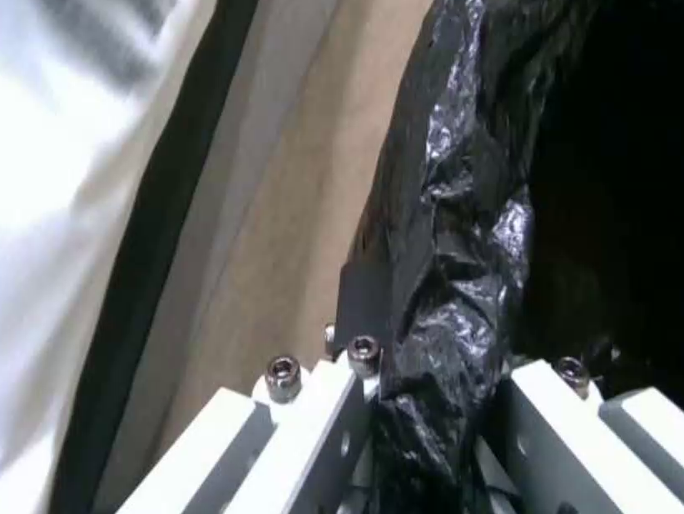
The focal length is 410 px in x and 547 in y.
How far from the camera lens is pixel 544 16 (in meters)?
0.095

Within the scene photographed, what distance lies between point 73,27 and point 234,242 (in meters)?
0.406

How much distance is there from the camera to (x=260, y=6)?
21.10 inches

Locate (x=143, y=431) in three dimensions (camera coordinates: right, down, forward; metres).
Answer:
(-0.243, 0.161, 0.515)

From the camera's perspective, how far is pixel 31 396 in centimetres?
21.0

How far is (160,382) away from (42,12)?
1.318 ft

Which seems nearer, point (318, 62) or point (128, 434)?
point (128, 434)

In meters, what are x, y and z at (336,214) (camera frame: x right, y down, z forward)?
(-0.006, -0.044, 0.567)

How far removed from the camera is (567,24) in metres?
0.098

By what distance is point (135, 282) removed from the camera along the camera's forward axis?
331 millimetres

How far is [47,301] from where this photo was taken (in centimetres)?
20.6

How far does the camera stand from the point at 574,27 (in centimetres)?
10.0

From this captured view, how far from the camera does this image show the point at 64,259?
20.8 centimetres

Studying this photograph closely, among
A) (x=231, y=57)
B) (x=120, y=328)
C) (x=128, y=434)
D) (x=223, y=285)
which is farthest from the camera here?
(x=223, y=285)

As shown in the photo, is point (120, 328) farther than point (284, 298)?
No

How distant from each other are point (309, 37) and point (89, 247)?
51.7cm

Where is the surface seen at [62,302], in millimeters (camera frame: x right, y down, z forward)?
(-141, 17, 213)

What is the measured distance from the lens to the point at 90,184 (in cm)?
21.2

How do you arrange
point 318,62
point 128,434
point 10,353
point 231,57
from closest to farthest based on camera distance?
point 10,353 → point 231,57 → point 128,434 → point 318,62

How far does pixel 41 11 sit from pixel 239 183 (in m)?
0.395

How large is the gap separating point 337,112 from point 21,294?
491mm

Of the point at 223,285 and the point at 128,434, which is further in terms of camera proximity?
the point at 223,285

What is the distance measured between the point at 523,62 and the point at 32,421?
0.821 ft
